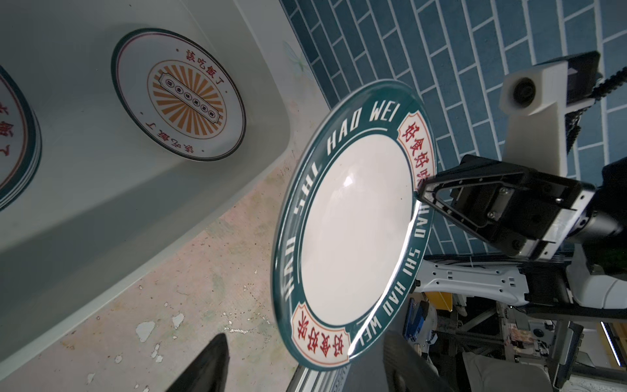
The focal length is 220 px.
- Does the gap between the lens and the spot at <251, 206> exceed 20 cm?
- yes
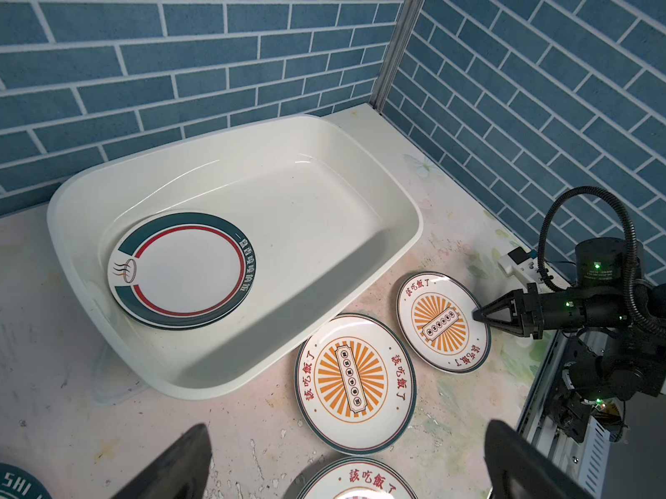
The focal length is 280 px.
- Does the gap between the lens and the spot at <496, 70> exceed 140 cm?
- no
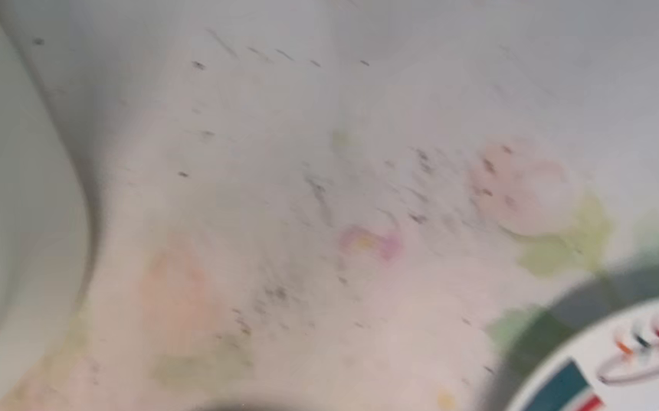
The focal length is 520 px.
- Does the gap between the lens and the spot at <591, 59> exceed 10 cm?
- yes
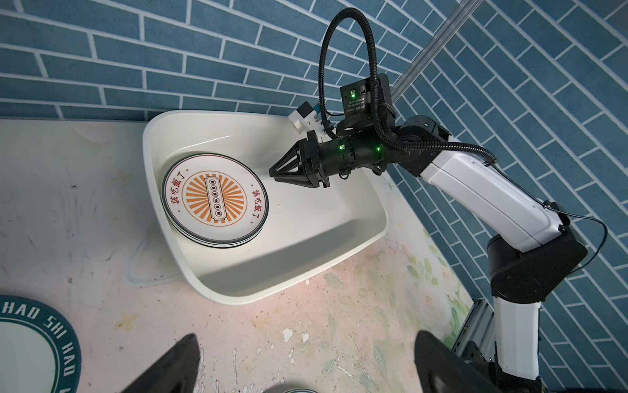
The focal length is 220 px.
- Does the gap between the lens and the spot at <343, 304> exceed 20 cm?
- yes
